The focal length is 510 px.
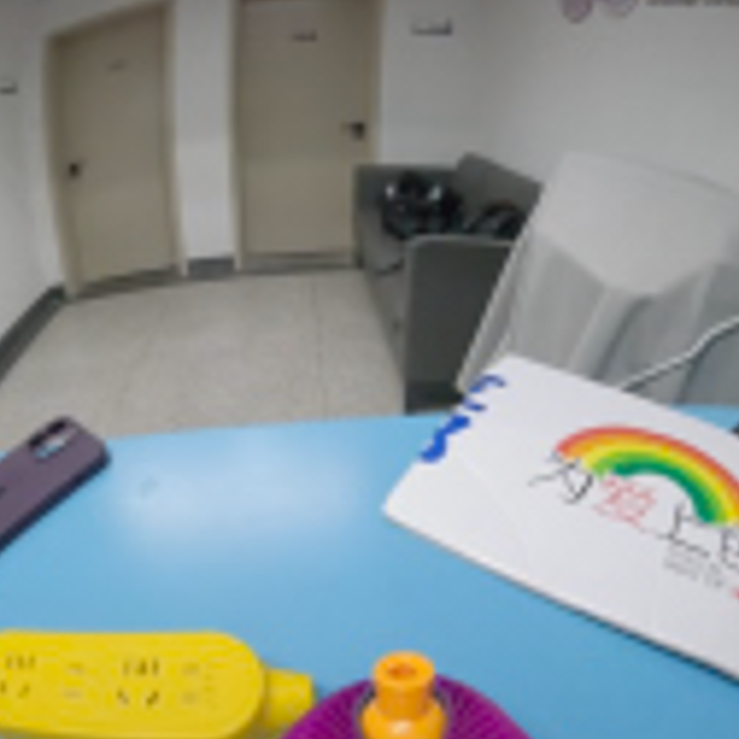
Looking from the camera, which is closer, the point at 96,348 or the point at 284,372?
the point at 284,372

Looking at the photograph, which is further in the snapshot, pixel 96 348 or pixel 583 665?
pixel 96 348

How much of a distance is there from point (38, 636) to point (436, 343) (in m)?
1.58

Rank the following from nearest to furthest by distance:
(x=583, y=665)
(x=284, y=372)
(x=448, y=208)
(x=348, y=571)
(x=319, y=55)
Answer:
(x=583, y=665), (x=348, y=571), (x=284, y=372), (x=448, y=208), (x=319, y=55)

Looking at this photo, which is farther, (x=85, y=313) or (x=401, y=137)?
(x=401, y=137)

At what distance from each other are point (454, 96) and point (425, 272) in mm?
2212

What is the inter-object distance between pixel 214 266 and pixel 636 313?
3.06m

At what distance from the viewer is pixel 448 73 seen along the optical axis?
9.800 feet

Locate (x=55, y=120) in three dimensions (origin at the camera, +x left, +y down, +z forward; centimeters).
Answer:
(213.2, -188.0, 269.9)

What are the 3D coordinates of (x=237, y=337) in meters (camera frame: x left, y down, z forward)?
(0.644, -0.176, 2.475)

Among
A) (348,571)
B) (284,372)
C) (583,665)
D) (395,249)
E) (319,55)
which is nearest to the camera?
(583,665)

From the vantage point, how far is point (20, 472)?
0.30 m

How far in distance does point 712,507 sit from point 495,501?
6.08 inches

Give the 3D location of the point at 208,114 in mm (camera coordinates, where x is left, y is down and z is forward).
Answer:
(1025, -1706, 2902)

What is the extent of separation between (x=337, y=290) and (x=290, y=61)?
163.0cm

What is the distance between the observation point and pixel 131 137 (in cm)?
295.1

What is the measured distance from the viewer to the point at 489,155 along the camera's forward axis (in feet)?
9.74

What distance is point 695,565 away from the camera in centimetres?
23.9

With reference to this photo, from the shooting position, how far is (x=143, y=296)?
307.3 centimetres

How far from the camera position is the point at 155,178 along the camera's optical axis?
3.12 meters

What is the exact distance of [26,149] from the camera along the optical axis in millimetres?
2666

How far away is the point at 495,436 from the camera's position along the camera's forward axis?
34.9 cm

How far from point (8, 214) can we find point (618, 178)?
10.855ft
